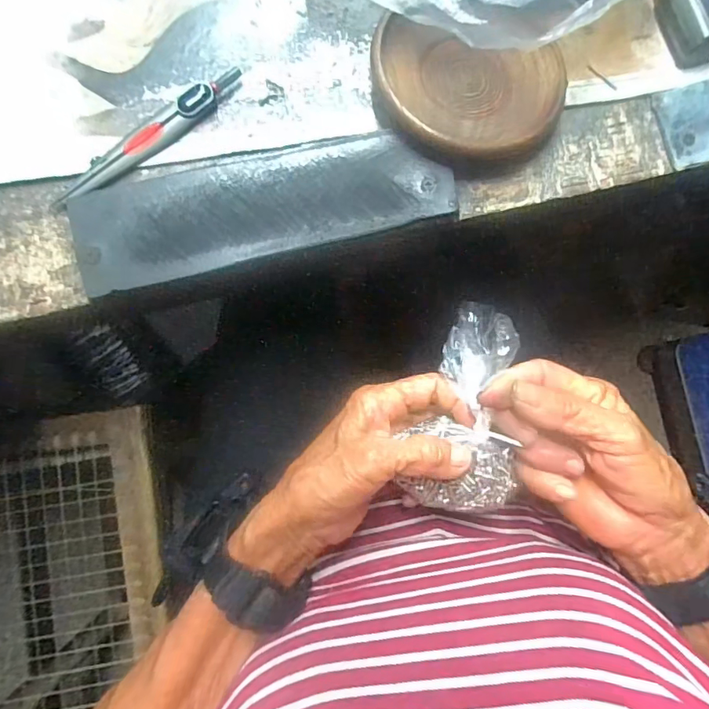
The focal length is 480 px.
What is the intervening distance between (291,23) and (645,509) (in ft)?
1.127

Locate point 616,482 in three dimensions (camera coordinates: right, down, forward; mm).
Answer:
(129, 63, 234)

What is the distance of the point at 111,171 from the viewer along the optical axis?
281 mm

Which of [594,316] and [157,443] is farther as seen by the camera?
[594,316]

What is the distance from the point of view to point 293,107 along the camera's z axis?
0.294 metres

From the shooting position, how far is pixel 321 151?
28.0cm

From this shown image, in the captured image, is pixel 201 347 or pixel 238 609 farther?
pixel 201 347

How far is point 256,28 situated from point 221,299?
0.829ft

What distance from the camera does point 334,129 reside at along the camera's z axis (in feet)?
0.960

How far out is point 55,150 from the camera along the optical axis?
28.1 centimetres

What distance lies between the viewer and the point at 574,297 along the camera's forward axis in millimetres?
965

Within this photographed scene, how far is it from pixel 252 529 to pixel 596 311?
907mm

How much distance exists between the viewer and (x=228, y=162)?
28.0cm

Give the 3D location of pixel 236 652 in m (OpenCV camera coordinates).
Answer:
(-0.060, 0.152, 0.250)

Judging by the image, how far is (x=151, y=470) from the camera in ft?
1.446

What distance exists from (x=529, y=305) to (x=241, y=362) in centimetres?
69.3

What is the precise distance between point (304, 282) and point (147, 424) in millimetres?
224

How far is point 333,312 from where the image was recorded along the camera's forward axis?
0.584 m

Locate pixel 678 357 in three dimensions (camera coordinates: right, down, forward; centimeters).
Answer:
(57.2, 0.5, 83.6)

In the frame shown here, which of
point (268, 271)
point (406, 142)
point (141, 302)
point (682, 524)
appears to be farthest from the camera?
point (268, 271)

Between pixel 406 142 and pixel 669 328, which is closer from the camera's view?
pixel 406 142

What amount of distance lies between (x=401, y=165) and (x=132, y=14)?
19.1 cm

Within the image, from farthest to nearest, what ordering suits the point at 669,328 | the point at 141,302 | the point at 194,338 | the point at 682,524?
the point at 669,328, the point at 194,338, the point at 141,302, the point at 682,524
